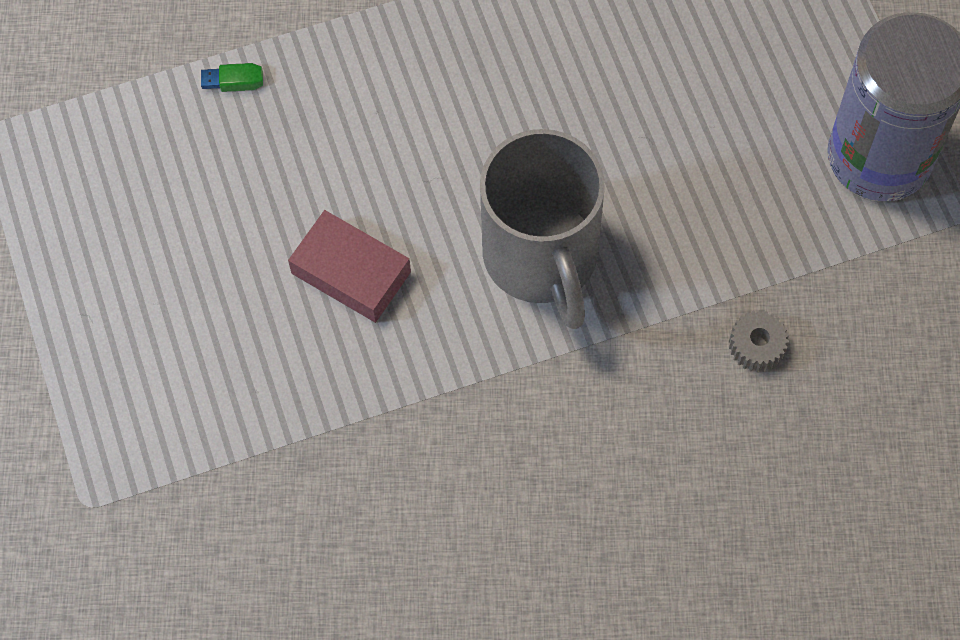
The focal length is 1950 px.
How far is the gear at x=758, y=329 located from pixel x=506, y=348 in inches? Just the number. 5.9
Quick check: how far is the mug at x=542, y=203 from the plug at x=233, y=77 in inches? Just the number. 8.4
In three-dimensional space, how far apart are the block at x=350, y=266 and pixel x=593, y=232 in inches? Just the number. 6.0
